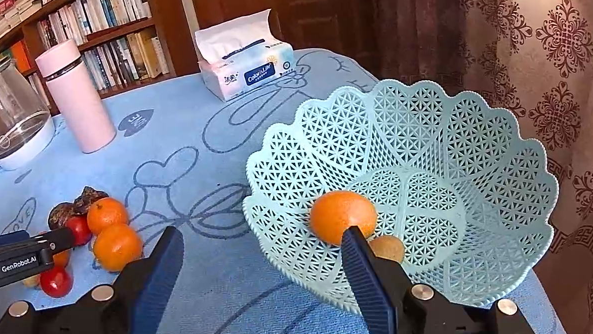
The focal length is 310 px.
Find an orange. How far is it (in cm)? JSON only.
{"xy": [336, 211], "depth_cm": 18.8}
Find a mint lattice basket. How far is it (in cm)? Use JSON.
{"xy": [447, 171], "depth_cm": 22.4}
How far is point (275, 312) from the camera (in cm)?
17.3
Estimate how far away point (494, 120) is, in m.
0.195
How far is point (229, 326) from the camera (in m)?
0.170
